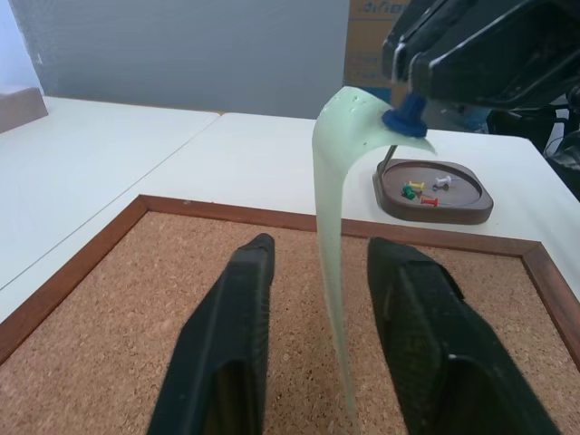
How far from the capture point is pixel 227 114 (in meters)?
0.507

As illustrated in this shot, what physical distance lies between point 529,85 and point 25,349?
21.8 centimetres

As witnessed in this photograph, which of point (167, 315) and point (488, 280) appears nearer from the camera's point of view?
point (167, 315)

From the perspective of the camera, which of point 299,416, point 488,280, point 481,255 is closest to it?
point 299,416

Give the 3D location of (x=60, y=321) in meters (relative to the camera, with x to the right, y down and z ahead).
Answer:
(-0.117, 0.052, 0.181)

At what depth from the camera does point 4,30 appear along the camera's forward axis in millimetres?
604

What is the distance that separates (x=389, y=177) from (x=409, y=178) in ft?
0.060

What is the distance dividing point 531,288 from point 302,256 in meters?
0.137

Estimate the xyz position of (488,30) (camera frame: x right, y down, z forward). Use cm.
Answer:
(3.7, -3.5, 6.4)

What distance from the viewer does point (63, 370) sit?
158mm

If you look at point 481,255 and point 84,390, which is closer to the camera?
point 84,390

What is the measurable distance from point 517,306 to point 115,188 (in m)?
0.318

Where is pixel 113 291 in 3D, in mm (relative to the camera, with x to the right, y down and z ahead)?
(-98, 40, 199)

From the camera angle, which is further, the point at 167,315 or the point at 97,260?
the point at 97,260

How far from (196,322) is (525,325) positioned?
0.612 feet

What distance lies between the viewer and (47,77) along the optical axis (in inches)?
26.06

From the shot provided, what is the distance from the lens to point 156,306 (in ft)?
0.622

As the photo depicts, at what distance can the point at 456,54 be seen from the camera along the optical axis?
0.213ft

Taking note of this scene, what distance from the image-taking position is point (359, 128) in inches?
3.39

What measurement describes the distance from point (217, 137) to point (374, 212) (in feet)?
0.750

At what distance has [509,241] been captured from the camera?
0.243 metres

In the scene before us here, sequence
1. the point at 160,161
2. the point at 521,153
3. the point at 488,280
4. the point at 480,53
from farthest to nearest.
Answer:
the point at 521,153
the point at 160,161
the point at 488,280
the point at 480,53

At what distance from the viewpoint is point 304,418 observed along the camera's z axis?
141 millimetres
